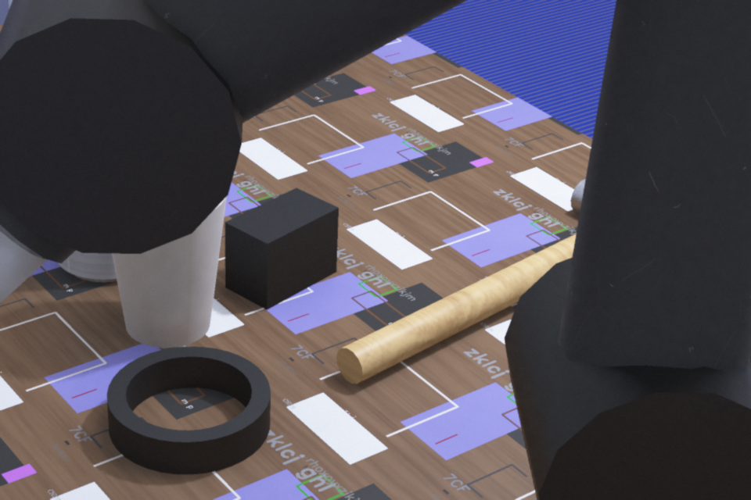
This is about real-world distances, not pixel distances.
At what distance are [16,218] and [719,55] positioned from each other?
280 millimetres

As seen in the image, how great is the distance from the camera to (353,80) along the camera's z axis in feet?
4.624

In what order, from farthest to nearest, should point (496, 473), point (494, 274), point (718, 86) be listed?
point (494, 274) → point (496, 473) → point (718, 86)

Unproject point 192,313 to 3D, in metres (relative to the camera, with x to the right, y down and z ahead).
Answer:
(-0.120, 0.042, 1.024)

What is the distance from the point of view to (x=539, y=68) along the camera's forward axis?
3.315 meters

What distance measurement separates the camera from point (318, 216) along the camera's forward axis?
1.085 meters

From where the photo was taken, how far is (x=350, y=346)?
0.999m

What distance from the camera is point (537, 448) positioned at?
0.642 metres

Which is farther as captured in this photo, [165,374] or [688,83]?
[165,374]

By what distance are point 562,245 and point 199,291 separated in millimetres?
270

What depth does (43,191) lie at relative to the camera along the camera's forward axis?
2.025 ft

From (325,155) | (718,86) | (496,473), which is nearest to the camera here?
(718,86)

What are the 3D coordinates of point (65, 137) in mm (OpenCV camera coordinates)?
(-120, -43, 606)

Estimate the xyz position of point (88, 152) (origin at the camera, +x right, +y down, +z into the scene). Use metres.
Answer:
(-0.111, -0.038, 0.610)

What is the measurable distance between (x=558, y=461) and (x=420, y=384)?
1.289ft

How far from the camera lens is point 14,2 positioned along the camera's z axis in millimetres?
656

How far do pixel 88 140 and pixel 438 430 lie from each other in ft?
1.380

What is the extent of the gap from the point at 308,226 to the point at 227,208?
138mm

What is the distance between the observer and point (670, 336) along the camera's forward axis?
613mm

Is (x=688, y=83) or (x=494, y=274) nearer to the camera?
(x=688, y=83)

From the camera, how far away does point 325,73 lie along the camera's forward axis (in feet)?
2.020

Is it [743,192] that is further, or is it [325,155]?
[325,155]

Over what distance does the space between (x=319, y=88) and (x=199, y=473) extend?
547 millimetres
